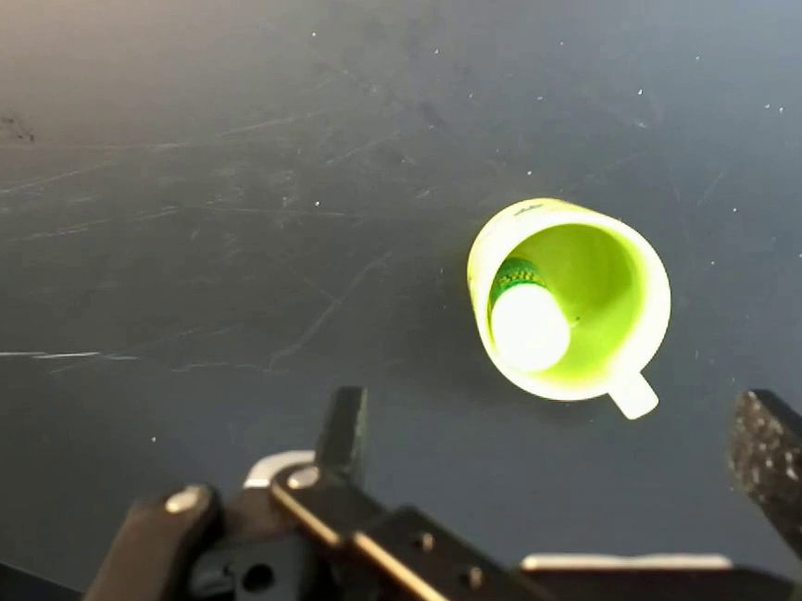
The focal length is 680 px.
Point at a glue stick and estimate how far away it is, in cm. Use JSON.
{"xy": [530, 327], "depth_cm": 28.3}
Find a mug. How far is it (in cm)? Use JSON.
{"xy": [652, 337], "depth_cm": 30.7}
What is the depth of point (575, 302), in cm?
39.7
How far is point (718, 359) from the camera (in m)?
0.412
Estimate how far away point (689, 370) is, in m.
0.415
